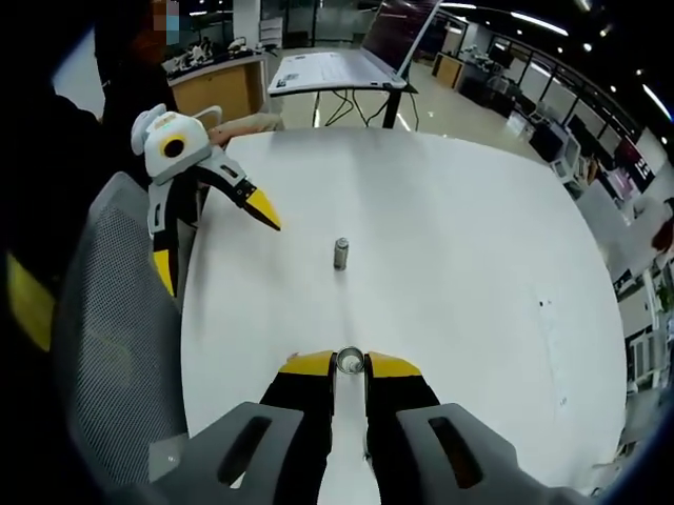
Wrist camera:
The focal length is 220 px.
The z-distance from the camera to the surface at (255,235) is 308 millimetres.
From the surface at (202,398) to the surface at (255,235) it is 240 millimetres.
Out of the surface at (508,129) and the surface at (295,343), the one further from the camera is the surface at (508,129).
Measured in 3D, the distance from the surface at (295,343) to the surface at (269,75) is 2039 millimetres.
